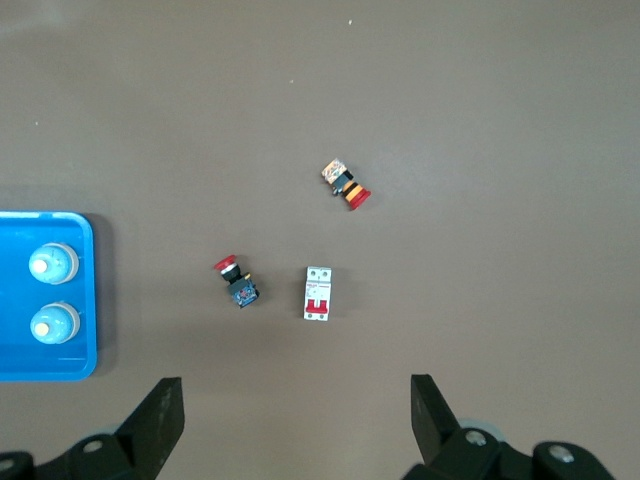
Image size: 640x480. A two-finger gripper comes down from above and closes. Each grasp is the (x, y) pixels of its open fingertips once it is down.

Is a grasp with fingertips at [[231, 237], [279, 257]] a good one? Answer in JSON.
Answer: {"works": false, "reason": "misses"}

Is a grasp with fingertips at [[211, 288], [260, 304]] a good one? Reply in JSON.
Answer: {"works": false, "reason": "slips"}

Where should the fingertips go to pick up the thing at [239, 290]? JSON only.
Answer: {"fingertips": [[225, 288], [256, 269]]}

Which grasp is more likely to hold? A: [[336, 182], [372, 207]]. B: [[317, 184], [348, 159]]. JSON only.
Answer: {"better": "B", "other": "finger_hits_object"}

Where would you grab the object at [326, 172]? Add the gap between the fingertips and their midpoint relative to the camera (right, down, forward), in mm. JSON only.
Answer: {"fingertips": [[330, 198], [357, 172]], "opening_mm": 58, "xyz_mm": [34, -87, 600]}

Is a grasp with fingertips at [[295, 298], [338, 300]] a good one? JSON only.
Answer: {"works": true}

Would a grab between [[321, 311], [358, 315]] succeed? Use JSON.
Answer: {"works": false, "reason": "finger_hits_object"}

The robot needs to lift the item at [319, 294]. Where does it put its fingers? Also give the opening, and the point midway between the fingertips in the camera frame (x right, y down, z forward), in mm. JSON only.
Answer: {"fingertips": [[299, 290], [336, 293]], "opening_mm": 55, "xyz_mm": [-7, 76, 582]}

